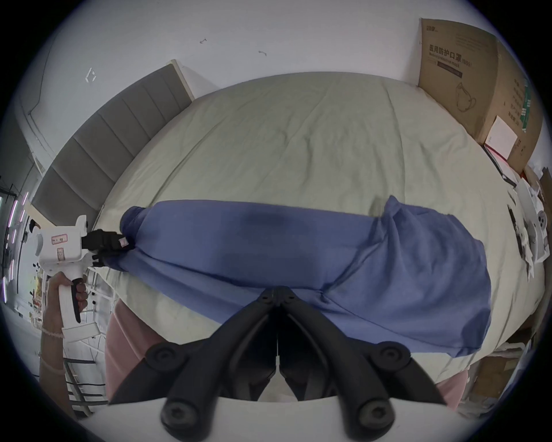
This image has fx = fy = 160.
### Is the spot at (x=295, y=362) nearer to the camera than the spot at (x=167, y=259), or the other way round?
spot at (x=295, y=362)

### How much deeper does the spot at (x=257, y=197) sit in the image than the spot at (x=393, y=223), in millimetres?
95

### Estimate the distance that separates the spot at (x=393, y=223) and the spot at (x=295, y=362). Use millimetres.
160

